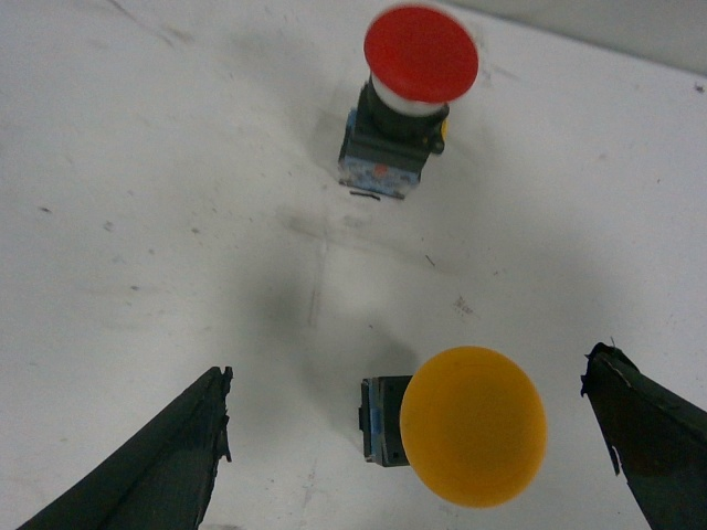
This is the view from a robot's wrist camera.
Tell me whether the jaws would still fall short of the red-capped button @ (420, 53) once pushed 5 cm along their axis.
Yep.

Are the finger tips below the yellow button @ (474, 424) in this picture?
Nope.

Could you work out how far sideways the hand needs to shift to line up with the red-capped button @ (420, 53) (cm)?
Right 1.3 cm.

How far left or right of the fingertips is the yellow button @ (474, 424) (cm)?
Right 2.1 cm.

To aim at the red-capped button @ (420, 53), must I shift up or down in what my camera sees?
Up.

